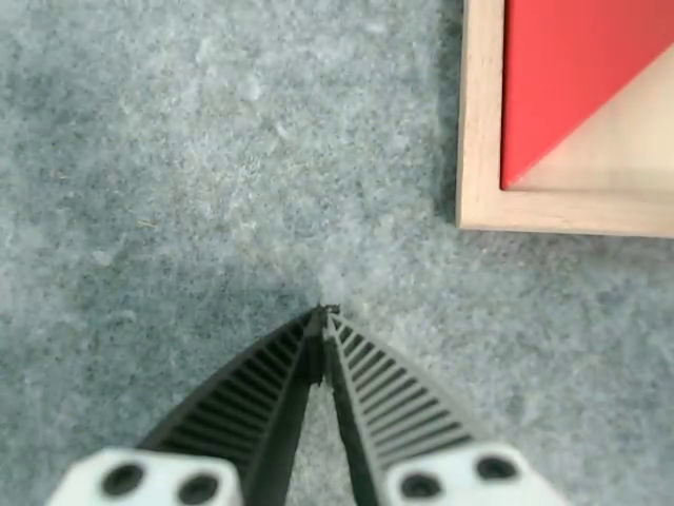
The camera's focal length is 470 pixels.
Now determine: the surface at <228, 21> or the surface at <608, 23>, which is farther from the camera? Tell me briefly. The surface at <228, 21> is deeper.
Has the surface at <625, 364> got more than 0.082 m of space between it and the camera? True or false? True
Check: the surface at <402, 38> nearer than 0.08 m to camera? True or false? False
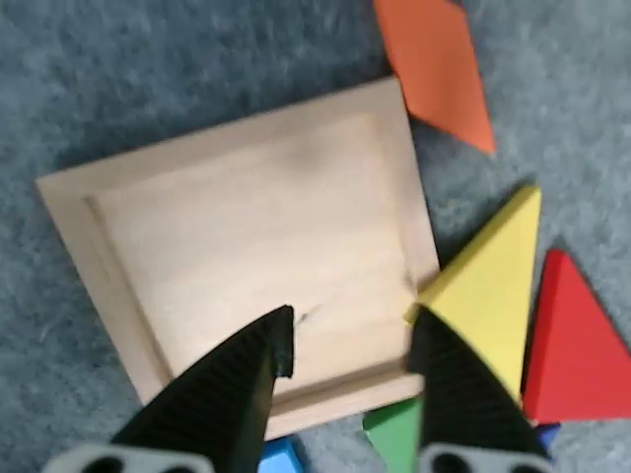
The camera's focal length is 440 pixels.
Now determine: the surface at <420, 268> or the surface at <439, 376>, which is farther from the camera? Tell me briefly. The surface at <420, 268> is deeper.
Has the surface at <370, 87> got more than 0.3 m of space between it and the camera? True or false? False
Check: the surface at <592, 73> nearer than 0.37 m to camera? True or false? True
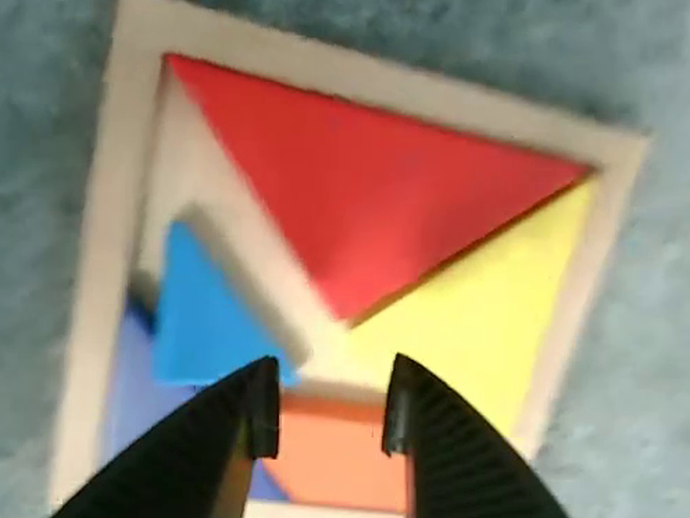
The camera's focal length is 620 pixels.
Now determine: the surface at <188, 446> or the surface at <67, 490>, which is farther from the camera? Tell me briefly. The surface at <67, 490> is deeper.
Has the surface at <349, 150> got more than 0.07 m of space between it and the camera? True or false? True
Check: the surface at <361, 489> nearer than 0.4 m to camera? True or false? True
